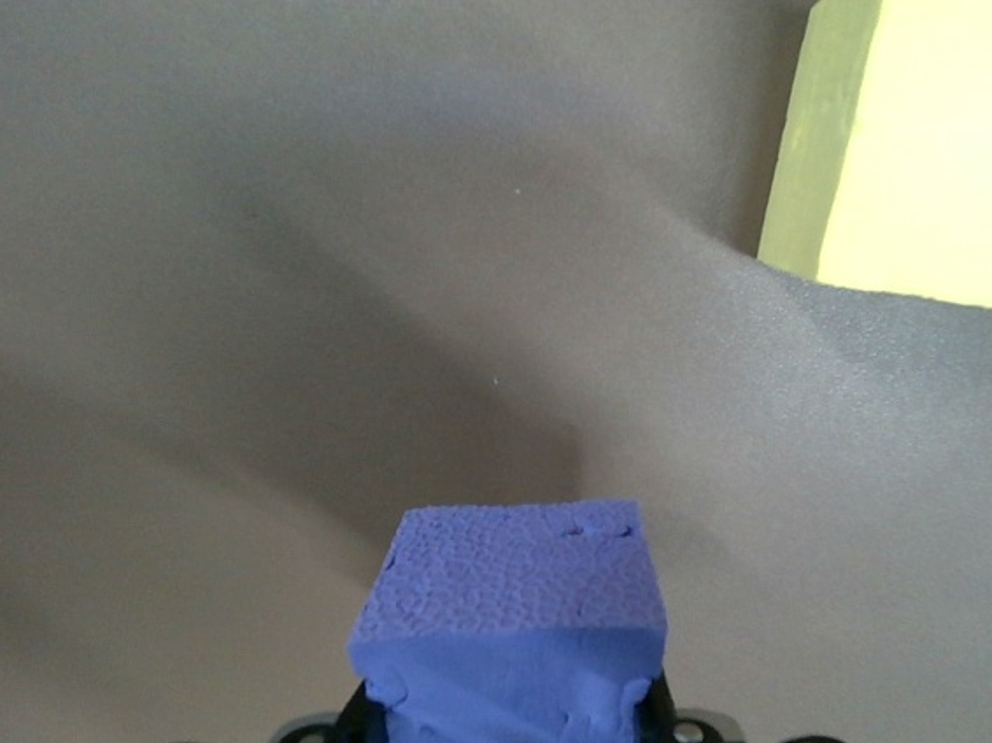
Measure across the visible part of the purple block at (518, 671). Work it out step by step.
Actual size ~ 5.7 cm
Endpoints: (356, 671), (659, 671)
Size in the image = 659 - 356 = 303 px
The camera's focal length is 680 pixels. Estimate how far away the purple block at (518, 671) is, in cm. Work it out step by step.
Distance = focal length * actual size / size in the image = 680 * 5.7 / 303 = 12.8 cm
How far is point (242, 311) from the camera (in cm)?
20.3
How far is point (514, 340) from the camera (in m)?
0.20
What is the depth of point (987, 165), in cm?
12.6
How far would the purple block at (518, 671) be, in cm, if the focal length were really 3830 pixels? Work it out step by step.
Distance = focal length * actual size / size in the image = 3830 * 5.7 / 303 = 72.0 cm
